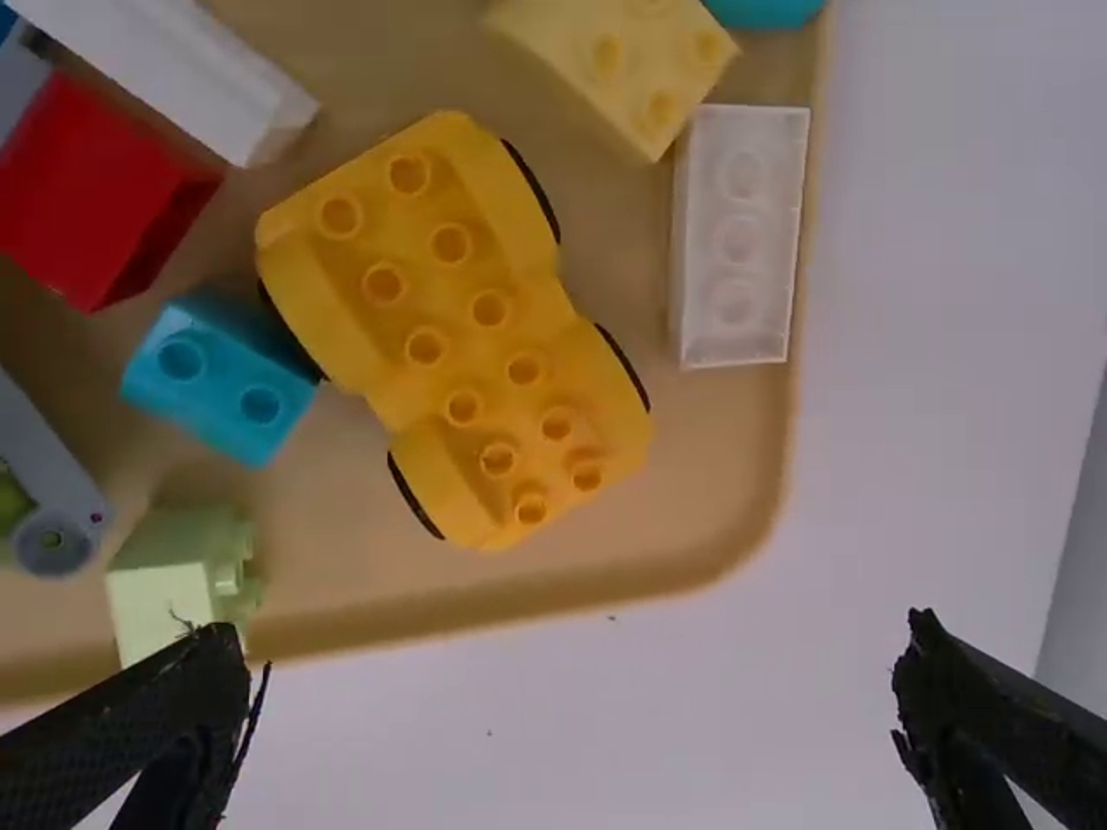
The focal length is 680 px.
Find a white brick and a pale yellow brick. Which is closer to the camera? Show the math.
White brick: at (739, 236), depth ≈ 17.3 cm
Pale yellow brick: at (621, 66), depth ≈ 14.4 cm
Depths: 14.4 < 17.3
Closer to the camera: pale yellow brick
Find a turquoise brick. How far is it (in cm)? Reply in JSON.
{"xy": [222, 374], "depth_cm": 13.3}
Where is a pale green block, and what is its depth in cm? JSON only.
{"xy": [182, 576], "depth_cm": 14.1}
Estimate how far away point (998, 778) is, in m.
0.081
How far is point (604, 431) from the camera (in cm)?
16.3
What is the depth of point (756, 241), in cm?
17.4
